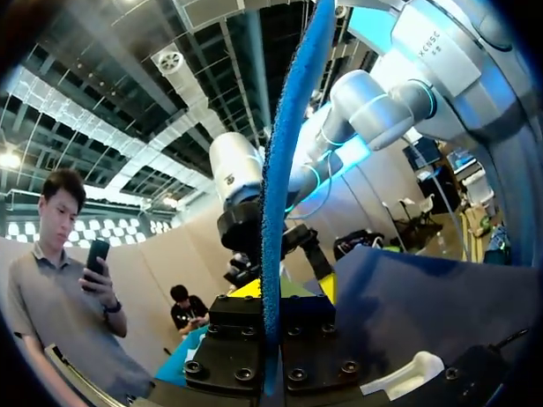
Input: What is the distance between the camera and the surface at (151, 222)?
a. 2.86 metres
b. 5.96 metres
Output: b.
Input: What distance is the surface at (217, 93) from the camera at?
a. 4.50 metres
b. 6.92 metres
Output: a.
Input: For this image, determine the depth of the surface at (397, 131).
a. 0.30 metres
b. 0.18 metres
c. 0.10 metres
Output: a.
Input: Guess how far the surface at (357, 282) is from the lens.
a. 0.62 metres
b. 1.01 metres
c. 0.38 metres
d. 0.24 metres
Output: a.
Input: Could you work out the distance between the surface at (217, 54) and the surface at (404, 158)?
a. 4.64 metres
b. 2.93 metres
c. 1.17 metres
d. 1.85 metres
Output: a.
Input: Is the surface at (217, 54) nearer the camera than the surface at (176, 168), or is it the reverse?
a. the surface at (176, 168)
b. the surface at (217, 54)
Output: b.
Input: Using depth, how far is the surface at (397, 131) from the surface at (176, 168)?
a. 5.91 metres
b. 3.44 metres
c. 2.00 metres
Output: a.
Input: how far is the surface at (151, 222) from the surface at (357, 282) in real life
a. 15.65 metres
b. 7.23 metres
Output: b.
